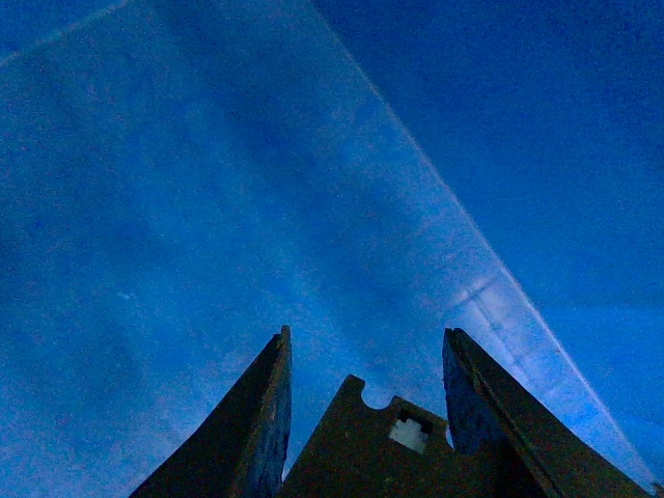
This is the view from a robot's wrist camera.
Depth reading at the button seen at column 411, row 433? 7.5 cm
Distance of the spot at pixel column 478, row 351 from the lens? 9.0 cm
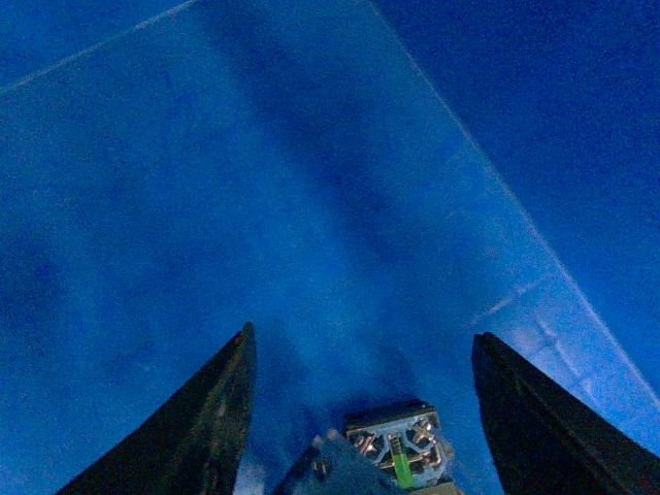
Depth reading at the spot at pixel column 290, row 316? 17.3 cm
Distance of the button seen at column 398, row 446 from the lens? 14.5 cm
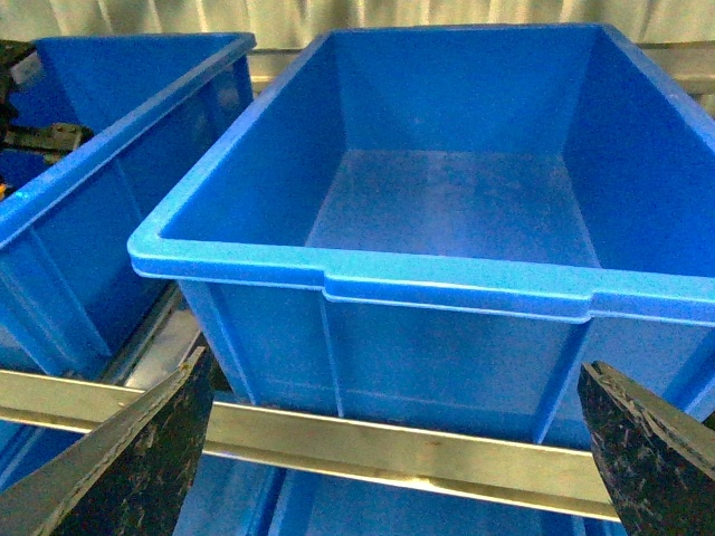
Depth reading at the metal frame bar seen at column 391, row 440? 31.0 cm
Distance of the spot at pixel column 359, row 338 from the lens? 25.4 cm
